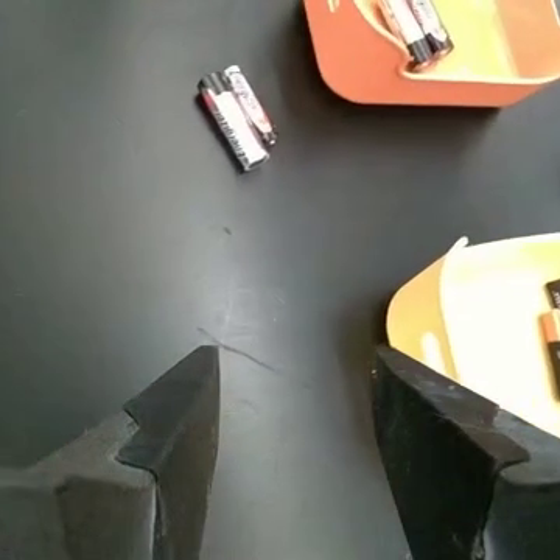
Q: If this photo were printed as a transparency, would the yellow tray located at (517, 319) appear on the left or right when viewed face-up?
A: Right
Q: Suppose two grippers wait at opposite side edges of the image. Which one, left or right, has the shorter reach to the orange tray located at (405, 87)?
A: Right
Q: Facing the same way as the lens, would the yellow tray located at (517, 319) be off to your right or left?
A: Right
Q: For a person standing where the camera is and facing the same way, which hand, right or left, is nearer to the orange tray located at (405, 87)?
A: Right
